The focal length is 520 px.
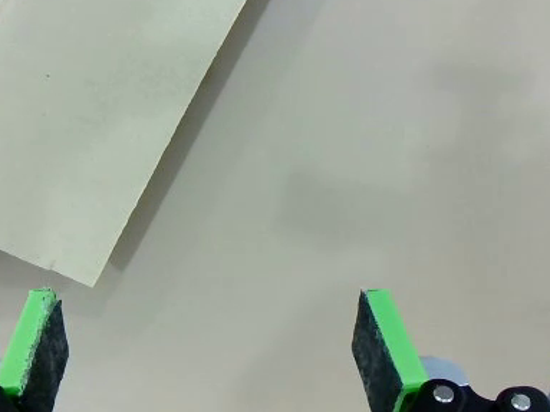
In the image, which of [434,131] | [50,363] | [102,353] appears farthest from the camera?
[434,131]

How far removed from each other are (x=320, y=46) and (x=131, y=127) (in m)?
0.148

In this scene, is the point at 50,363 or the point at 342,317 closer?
the point at 50,363

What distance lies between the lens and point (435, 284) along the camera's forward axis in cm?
35.6

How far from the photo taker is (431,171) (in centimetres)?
35.9

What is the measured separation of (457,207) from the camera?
36.0 cm

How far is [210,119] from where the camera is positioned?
34.5 centimetres

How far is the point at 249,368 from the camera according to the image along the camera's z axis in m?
0.342

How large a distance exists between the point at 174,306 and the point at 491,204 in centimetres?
23.8

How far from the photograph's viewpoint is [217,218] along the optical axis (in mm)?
343

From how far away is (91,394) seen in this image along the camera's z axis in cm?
33.2

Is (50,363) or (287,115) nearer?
(50,363)

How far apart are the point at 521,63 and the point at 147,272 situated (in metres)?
0.323

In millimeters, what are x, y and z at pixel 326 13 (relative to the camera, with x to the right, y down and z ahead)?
(38, -138, 356)

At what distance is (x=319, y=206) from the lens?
0.350 m

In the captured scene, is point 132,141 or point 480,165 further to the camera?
point 480,165

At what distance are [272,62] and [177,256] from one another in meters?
0.147

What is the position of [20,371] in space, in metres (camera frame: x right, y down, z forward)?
(-0.053, 0.036, 0.098)

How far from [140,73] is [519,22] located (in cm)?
29.9

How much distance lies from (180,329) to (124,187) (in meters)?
0.105

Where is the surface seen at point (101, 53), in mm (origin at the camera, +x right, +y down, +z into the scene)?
(-98, -86, 275)

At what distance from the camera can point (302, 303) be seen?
1.138 feet

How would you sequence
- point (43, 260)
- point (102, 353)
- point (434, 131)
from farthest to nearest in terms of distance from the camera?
1. point (434, 131)
2. point (102, 353)
3. point (43, 260)
